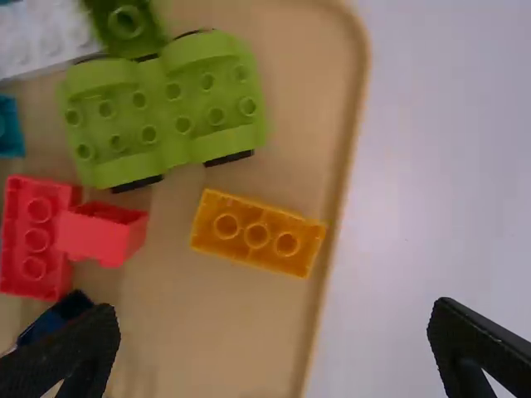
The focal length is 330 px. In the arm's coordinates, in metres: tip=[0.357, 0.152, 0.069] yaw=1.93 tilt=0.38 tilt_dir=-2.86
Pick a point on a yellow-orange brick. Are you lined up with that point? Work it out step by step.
Yellow-orange brick: pixel (256, 236)
Going straight down, the gripper lands at: (269, 255)
Error right in the image ≈ -0.007 m
Error up in the image ≈ 0.010 m
Image right, in the arm's axes = (cos(yaw), sin(yaw)) = (cos(1.93), sin(1.93)) = (-0.352, 0.936)
Image up, in the arm's axes = (-sin(yaw), cos(yaw)) = (-0.936, -0.352)
Move = error right * image right + error up * image up = -0.007 * (-0.352, 0.936) + 0.010 * (-0.936, -0.352) = (-0.007, -0.010) m
Goal = tip + move = (0.357, 0.152) + (-0.007, -0.010) = (0.350, 0.142) m
Length of the move = sqrt((-0.007)^2 + (-0.010)^2) = 0.012 m
Lined up (within 0.02 m)? 0.012 < 0.02, so yes
